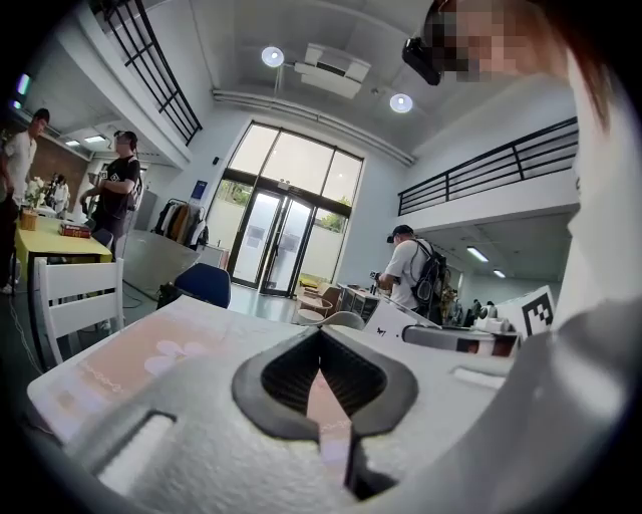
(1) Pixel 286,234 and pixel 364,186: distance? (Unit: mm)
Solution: 2494
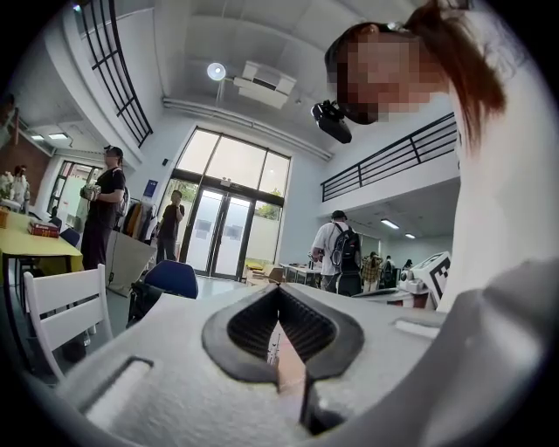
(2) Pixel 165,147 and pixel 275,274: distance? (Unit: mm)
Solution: 4659
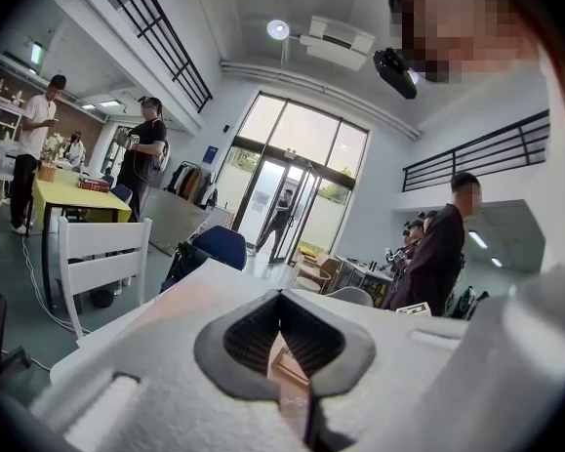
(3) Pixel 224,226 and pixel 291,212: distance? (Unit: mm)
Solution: 1683
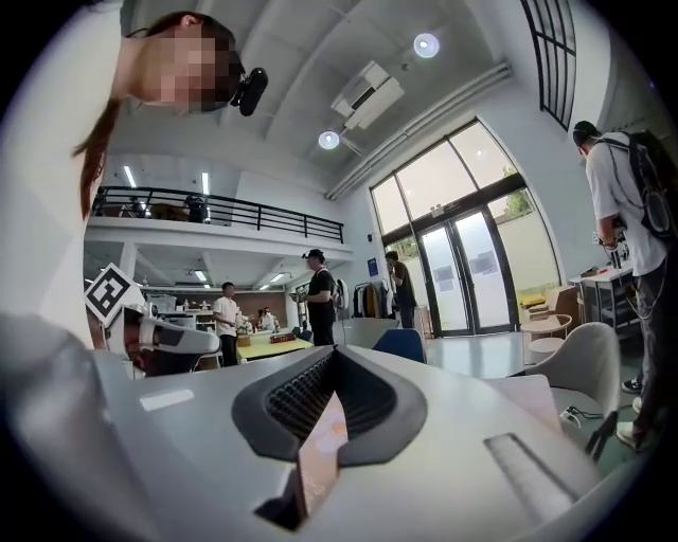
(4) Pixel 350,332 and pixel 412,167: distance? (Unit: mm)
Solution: 4507
